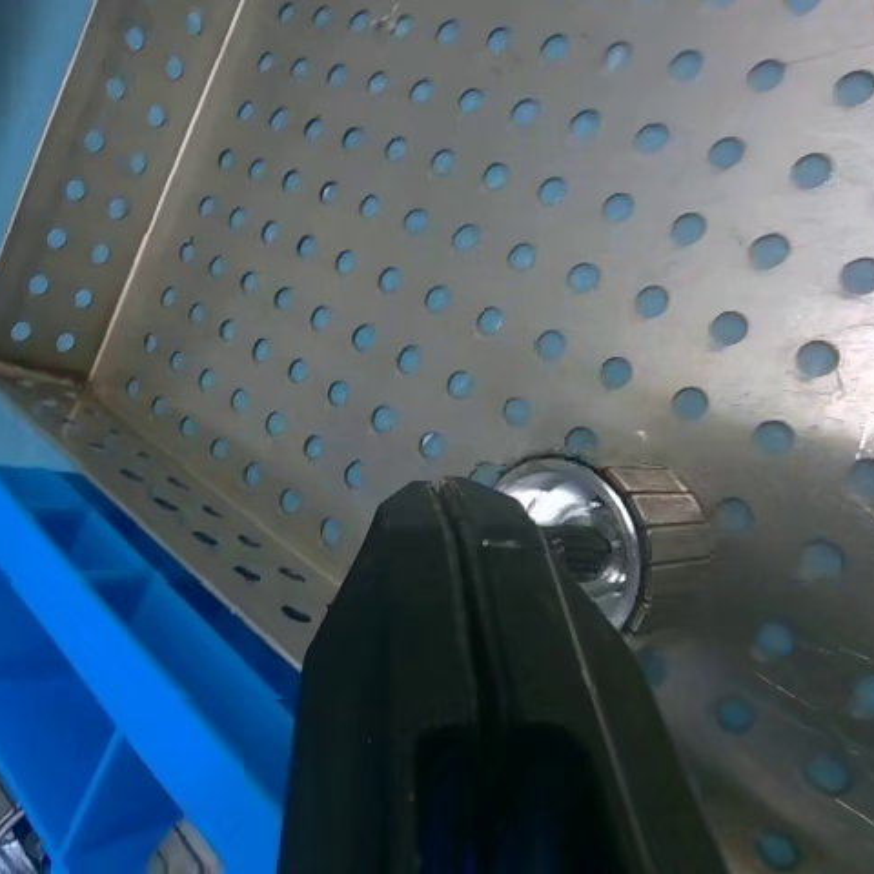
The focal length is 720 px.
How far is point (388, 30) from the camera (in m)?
0.175
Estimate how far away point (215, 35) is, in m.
0.208
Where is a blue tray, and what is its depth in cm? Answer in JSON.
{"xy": [62, 592], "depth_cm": 12.9}
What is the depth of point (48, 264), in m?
0.206
